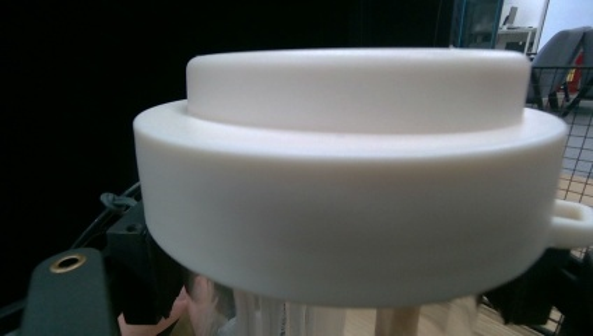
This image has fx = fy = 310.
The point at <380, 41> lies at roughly 5 feet from the camera.
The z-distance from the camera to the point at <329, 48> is 4 feet.
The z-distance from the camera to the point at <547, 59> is 9 feet.
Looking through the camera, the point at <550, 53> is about 9 feet away.
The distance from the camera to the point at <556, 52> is 9 feet.
